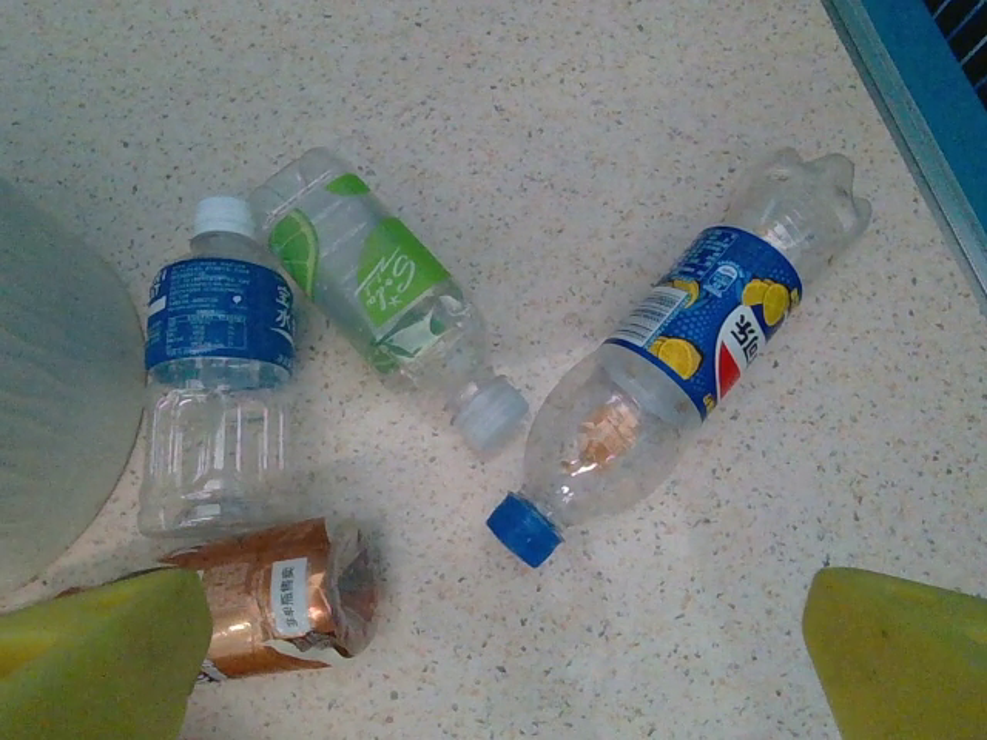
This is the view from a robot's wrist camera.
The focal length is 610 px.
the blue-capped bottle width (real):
5 cm.
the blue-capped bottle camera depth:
25 cm.
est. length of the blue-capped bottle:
23 cm.
